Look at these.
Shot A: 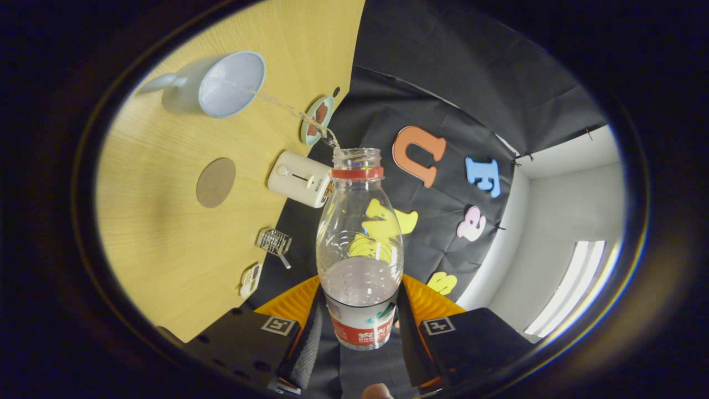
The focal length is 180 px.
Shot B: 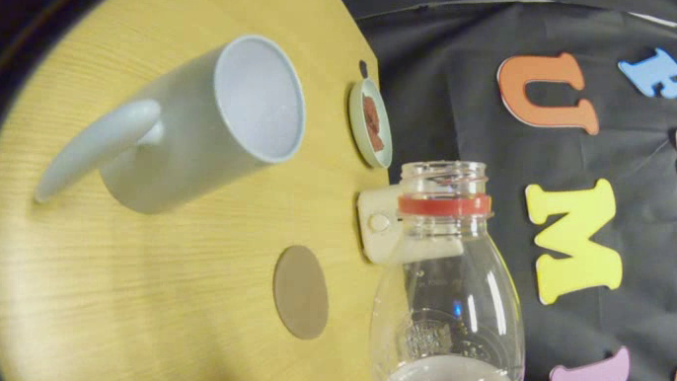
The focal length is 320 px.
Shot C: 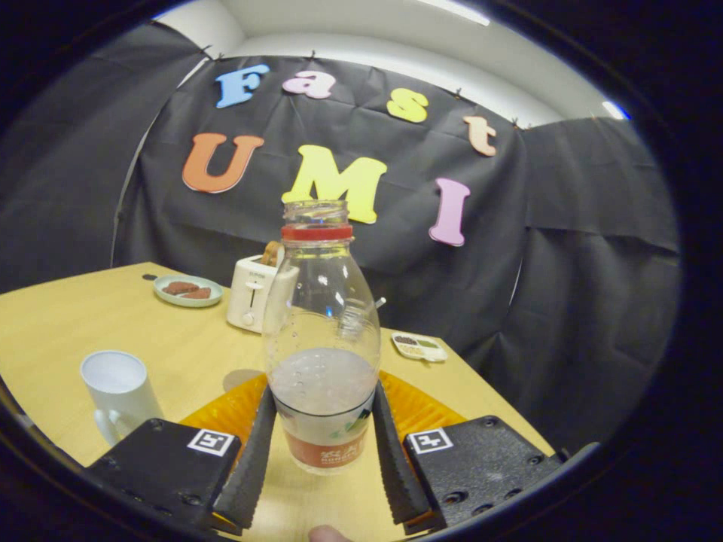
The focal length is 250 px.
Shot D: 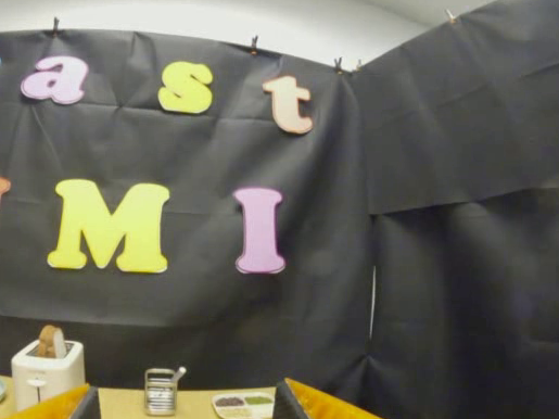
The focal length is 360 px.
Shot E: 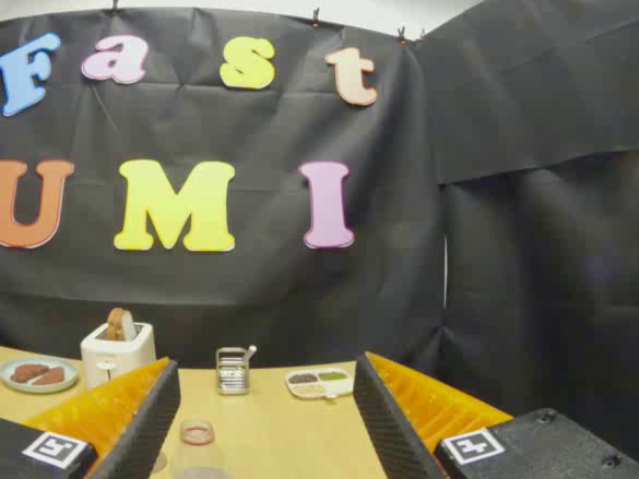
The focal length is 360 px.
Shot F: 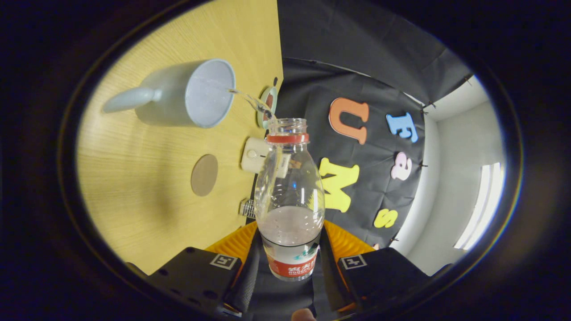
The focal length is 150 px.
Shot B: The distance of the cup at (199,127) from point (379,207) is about thirty-eight centimetres.
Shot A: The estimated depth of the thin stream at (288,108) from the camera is thirty-six centimetres.
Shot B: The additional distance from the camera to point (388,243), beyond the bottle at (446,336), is forty centimetres.
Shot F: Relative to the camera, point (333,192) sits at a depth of eighty-eight centimetres.
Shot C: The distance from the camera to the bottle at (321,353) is nine centimetres.
